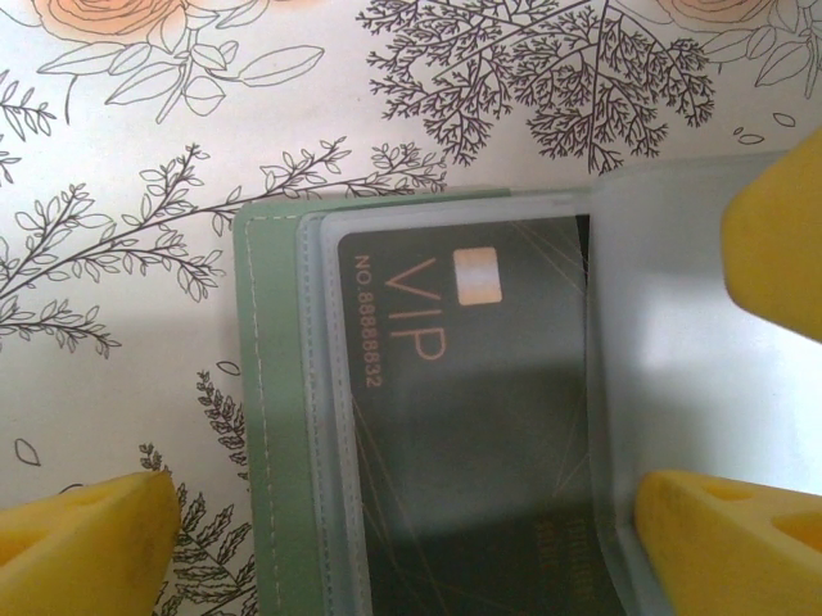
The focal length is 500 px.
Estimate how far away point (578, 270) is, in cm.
9.9
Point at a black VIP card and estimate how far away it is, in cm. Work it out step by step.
Location: (466, 313)
Edge pixels: (357, 435), (585, 414)
Size in pixels = √((585 - 357)² + (435 - 414)²) = 229 px
Real size ≈ 4.3 cm
Distance = focal length × real size / size in pixels = 500 × 4.3 / 229 = 9.4 cm
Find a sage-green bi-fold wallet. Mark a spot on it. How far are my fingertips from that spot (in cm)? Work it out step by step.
Where the fingertips would meet: at (425, 491), depth ≈ 9.4 cm
Sage-green bi-fold wallet: at (412, 326), depth ≈ 9.5 cm
Ahead = object depth - fingertip depth = 9.5 - 9.4 = 0.1 cm
Right of the fingertips ≈ -0.2 cm
Down from the fingertips ≈ -3.1 cm
Straight-line distance = √(ahead² + right² + down²) = √(0.1² + (-0.2)² + (-3.1)²) = 3.1 cm
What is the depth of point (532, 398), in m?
0.10
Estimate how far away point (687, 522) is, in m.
0.08
